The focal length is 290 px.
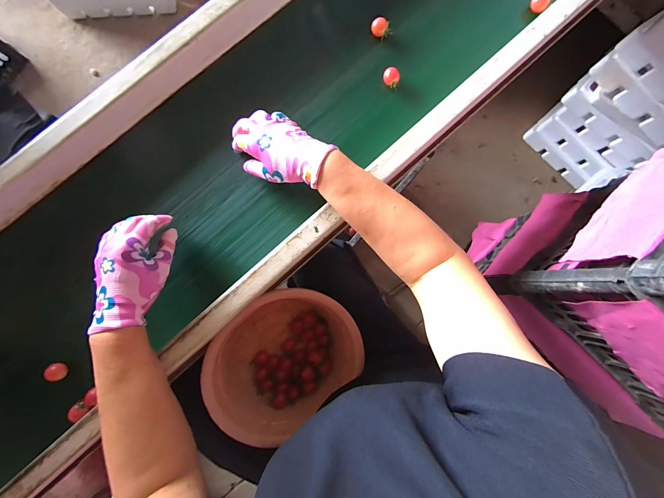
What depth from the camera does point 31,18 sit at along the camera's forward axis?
114.2cm

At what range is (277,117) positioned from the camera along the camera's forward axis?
1.345ft

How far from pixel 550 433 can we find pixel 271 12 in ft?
2.027

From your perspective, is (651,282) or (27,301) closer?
(651,282)

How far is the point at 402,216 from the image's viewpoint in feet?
1.153

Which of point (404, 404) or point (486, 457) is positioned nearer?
point (486, 457)

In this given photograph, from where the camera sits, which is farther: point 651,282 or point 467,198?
point 467,198

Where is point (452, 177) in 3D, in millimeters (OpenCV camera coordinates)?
(426, -252, 1030)

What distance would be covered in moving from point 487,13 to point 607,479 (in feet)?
2.024

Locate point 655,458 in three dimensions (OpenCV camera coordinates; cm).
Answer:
(92.1, 59.7, 83.0)

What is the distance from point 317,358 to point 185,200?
375 mm

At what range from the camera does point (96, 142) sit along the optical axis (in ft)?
1.442

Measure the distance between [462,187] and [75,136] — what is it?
1.032m

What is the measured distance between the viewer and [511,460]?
172 millimetres

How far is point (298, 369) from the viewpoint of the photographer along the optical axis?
57.5 cm

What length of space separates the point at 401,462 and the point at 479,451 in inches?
2.55

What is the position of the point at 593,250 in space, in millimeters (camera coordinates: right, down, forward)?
(343, 1, 381)

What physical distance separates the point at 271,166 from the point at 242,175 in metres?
0.094

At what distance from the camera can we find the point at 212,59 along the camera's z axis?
0.470m

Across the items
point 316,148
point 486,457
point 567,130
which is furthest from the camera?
point 567,130

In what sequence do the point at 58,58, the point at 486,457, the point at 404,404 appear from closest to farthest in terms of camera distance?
1. the point at 486,457
2. the point at 404,404
3. the point at 58,58

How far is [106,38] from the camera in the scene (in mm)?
1125

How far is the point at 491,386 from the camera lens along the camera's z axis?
21.9 cm
